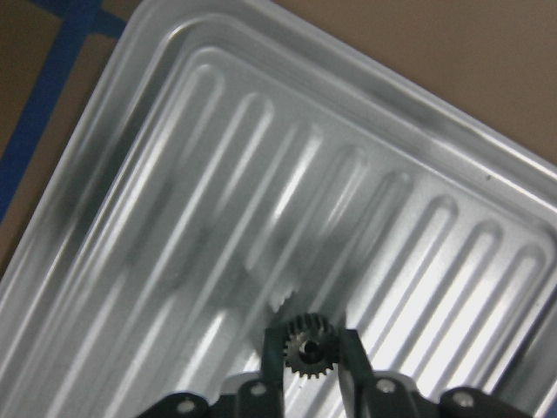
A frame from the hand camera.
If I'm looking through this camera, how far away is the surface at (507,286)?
Estimated at 6.2 in.
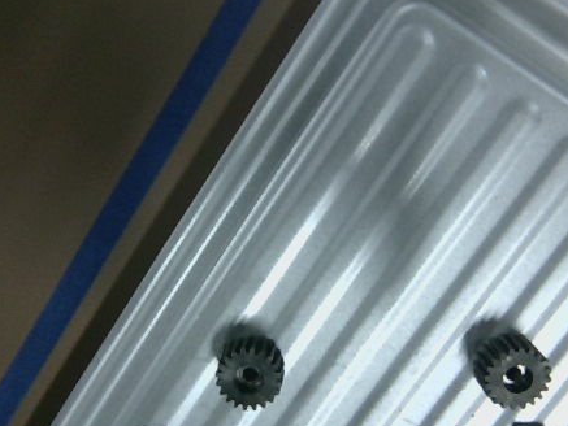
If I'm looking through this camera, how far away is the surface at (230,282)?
Estimated at 7.8 in.
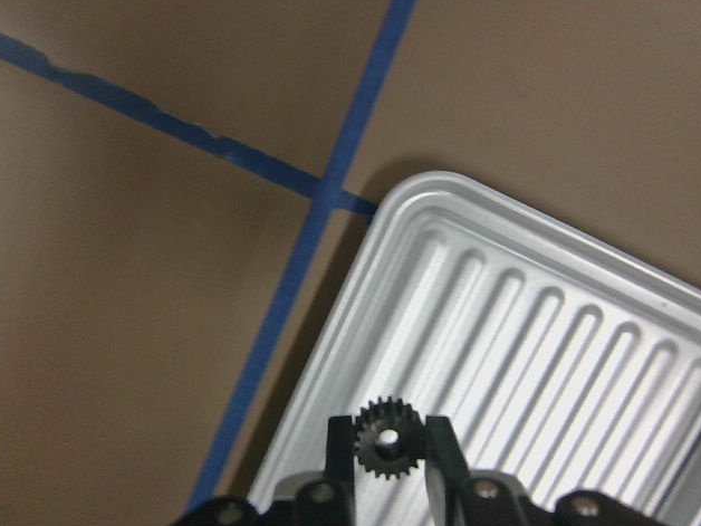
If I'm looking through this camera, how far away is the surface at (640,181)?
Estimated at 9.1 in.
